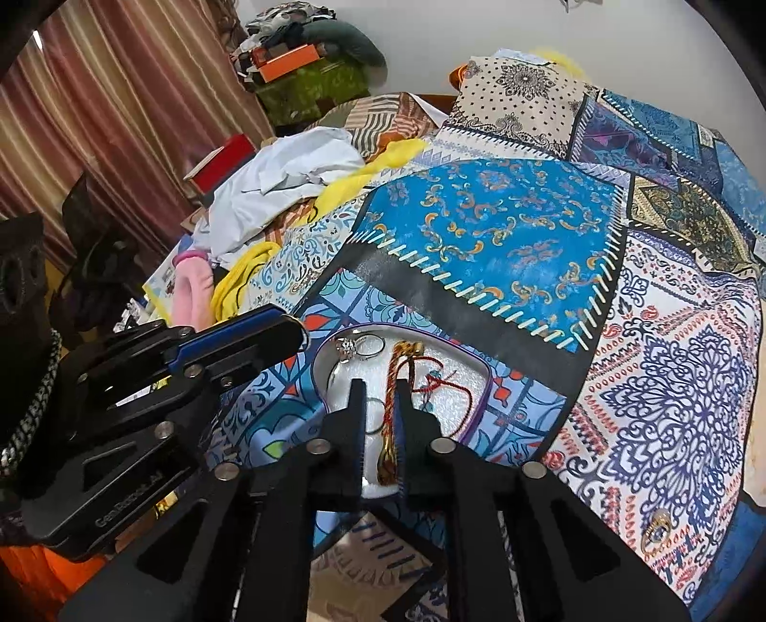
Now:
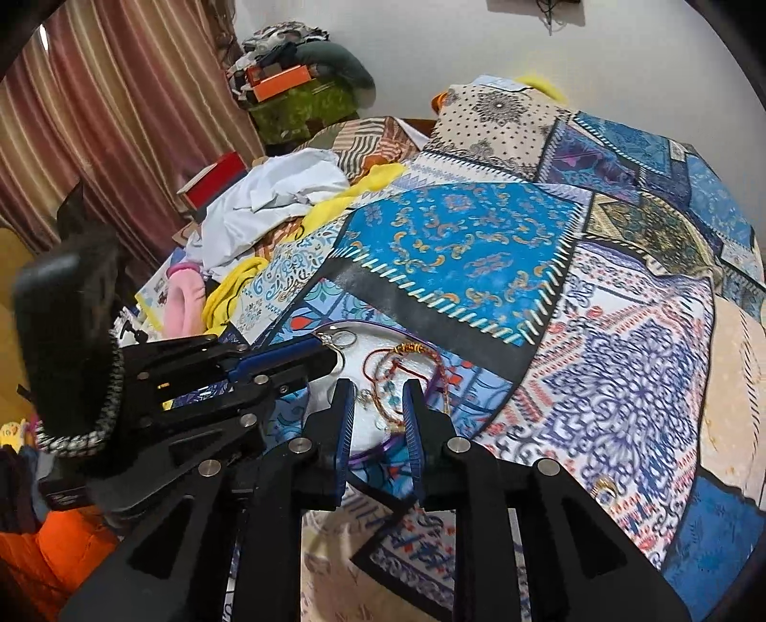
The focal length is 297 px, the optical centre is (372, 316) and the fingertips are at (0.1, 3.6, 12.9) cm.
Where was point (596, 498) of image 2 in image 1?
[651, 536]
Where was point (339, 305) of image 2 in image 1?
[361, 301]
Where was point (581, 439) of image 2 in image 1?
[645, 472]
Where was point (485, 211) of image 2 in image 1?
[524, 191]
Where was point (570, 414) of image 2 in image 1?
[636, 443]
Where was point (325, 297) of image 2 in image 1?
[345, 291]
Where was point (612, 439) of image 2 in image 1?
[673, 469]
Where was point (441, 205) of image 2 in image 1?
[475, 182]
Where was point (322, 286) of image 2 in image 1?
[341, 277]
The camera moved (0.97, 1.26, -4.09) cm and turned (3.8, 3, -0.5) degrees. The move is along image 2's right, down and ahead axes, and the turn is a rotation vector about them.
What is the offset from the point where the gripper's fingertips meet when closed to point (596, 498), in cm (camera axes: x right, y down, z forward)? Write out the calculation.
Match in image 1: (651, 536)
Lens distortion: too large to triangulate
Depth by eye ≈ 9.9 cm
Right of the camera ≈ 11.7 cm
Down from the camera ≈ 9.6 cm
Offset = (right, down, depth) − fingertips = (11.7, 9.6, 9.9) − (0.1, 3.6, 12.9) = (11.6, 6.0, -3.0) cm
Between the fingers? no
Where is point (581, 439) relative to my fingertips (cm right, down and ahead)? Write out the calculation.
Match in image 1: (645, 472)
Lens distortion: too large to triangulate
Depth by eye ≈ 12.0 cm
Right of the camera ≈ 11.2 cm
Down from the camera ≈ 6.6 cm
Offset = (right, down, depth) − fingertips = (11.2, 6.6, 12.0) − (0.1, 3.6, 12.9) = (11.1, 3.0, -0.9) cm
Between the fingers? no
